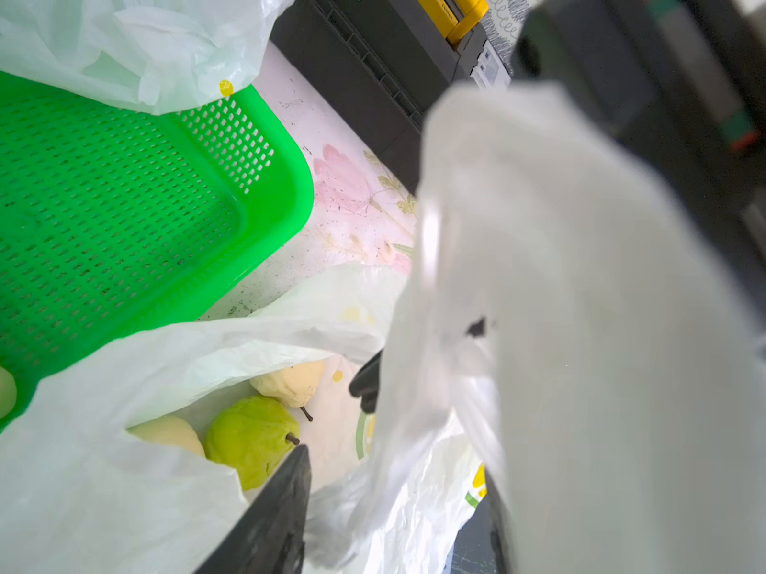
Question: Measure the gap from the fingertips to the green basket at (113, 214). Answer in centimeters. Reply in plain English.
Answer: Measured at the fingertips, my distance to the green basket is 33.2 centimetres.

